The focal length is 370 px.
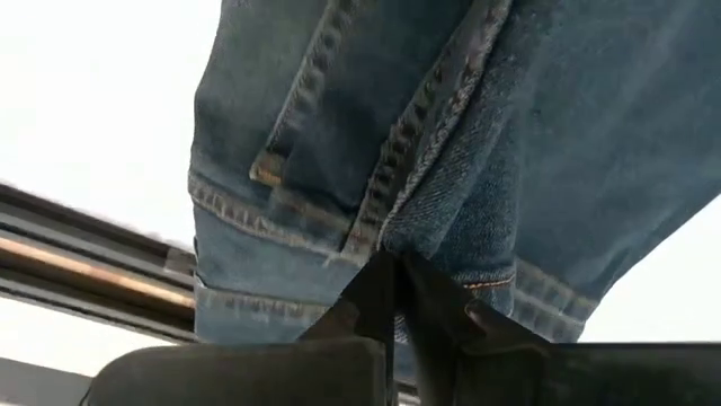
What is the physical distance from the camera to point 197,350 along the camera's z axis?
3.6 cm

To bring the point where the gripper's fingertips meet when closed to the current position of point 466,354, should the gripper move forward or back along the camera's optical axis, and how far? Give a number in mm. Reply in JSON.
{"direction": "back", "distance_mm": 55}

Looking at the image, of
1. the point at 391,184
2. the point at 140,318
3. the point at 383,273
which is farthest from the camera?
the point at 140,318

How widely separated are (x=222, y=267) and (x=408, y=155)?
0.084 m

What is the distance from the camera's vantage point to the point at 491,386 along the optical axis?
46mm

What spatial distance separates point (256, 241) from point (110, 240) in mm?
104

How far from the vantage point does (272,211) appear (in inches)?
5.08

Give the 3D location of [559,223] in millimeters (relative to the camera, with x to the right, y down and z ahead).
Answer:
(88, 8, 164)

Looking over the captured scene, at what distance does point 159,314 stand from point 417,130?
189 mm

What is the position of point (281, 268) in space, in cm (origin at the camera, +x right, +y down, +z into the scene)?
(-3.2, 2.4, 14.1)

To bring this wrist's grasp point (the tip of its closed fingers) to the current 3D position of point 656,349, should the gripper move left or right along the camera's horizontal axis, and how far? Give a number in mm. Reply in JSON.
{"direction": "right", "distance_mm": 18}

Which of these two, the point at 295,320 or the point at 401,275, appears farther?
the point at 295,320

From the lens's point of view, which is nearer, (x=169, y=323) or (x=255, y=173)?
(x=255, y=173)

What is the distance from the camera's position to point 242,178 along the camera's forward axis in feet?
0.415

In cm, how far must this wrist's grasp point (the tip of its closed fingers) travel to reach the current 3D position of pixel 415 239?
1.4

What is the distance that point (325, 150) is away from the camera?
12.4 cm

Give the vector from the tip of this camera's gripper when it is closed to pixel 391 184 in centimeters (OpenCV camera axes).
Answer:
(-0.1, -2.7, 1.4)

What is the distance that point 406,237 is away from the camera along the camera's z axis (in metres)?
0.118

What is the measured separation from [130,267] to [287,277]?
10.9cm

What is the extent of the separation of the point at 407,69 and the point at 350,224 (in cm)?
5.6

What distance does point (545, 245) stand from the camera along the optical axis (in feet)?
0.548

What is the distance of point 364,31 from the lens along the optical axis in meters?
0.109

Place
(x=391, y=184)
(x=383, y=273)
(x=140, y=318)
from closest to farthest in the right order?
(x=383, y=273) < (x=391, y=184) < (x=140, y=318)

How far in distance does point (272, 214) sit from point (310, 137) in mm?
31

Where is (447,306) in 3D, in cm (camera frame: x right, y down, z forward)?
(1.6, 1.9, 7.1)

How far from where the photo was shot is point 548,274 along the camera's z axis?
0.173m

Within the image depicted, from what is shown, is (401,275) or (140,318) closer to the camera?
(401,275)
